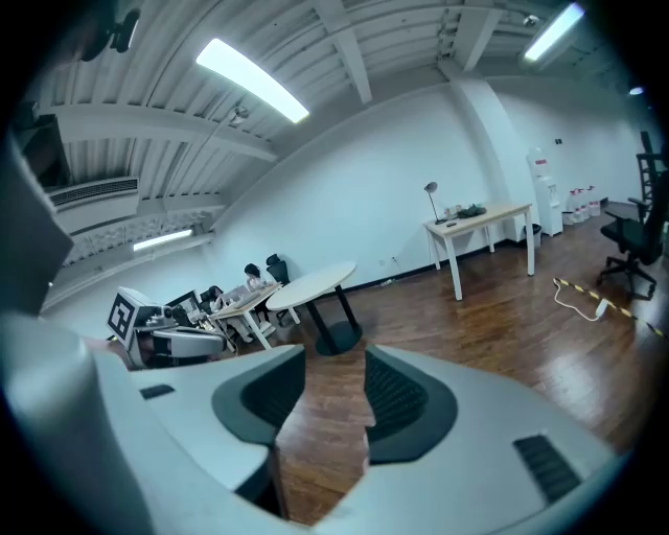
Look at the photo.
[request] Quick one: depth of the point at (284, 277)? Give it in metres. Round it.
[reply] As far as I can tell, the point at (284, 277) is 3.0 meters from the camera.
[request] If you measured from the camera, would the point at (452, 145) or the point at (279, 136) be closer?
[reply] Between the point at (279, 136) and the point at (452, 145), the nearer to the camera turns out to be the point at (452, 145).
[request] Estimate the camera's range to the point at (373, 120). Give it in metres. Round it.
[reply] From the viewpoint of this photo, the point at (373, 120) is 1.8 meters away.
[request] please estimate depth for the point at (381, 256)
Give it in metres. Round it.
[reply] The point at (381, 256) appears at a camera distance of 2.5 meters.
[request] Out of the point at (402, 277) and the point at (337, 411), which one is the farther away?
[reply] Looking at the point at (402, 277) and the point at (337, 411), the one further back is the point at (402, 277).
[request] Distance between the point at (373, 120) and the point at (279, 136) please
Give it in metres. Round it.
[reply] Going straight from the point at (373, 120) to the point at (279, 136) covers 1.6 meters.
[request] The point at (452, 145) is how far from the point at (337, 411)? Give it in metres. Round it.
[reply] Taking depth into account, the point at (337, 411) and the point at (452, 145) are 3.3 meters apart.
